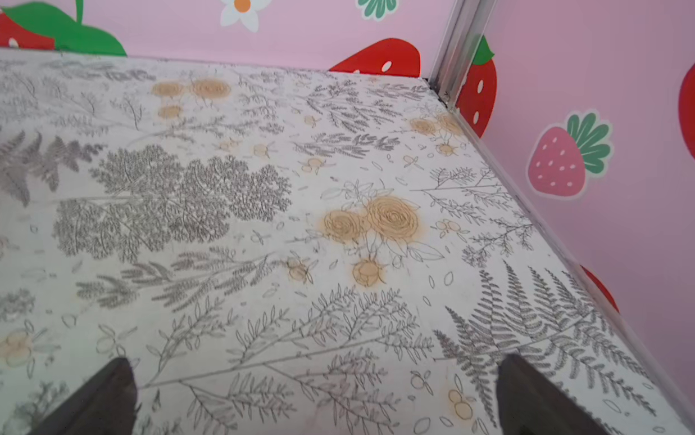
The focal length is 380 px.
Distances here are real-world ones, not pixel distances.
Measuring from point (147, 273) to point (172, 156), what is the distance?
104 mm

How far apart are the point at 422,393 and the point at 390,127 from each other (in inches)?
9.26

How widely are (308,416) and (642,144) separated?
0.295 metres

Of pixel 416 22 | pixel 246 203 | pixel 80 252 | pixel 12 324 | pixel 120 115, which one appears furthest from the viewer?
pixel 416 22

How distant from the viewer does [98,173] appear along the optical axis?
0.256 m

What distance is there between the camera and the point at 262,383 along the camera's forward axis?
0.192 m

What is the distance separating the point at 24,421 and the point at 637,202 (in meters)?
0.392

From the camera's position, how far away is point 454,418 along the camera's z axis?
204 mm

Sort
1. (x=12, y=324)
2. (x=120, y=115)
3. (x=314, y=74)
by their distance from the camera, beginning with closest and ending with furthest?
(x=12, y=324) → (x=120, y=115) → (x=314, y=74)

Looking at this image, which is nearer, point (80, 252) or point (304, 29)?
point (80, 252)

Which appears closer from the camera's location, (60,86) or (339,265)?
(339,265)

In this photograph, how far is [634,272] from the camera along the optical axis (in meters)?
0.313

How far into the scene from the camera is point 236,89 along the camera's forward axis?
367 millimetres

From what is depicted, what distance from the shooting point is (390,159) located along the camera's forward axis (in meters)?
0.336

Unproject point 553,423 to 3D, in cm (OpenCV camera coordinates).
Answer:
(3.9, 3.6, 8.2)

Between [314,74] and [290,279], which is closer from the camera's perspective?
[290,279]

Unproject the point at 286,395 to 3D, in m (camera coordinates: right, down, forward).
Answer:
(-0.030, 0.078, 0.192)

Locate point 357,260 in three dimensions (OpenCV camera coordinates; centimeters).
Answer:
(0.5, 2.4, 25.5)

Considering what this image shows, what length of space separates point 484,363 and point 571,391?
0.047m

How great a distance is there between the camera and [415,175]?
0.328 meters

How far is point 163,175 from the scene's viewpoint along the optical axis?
0.267m

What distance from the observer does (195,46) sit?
41.6 centimetres

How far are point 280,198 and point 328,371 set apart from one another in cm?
12.0
